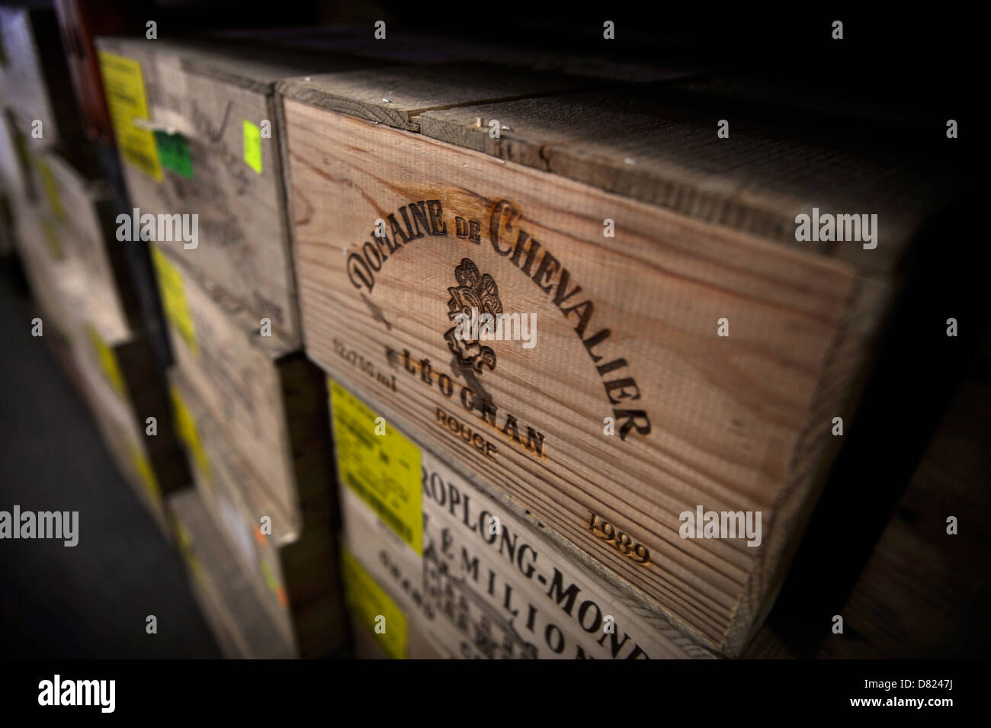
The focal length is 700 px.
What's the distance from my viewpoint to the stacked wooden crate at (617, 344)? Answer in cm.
30.1 cm.
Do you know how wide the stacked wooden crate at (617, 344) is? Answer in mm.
275 mm.
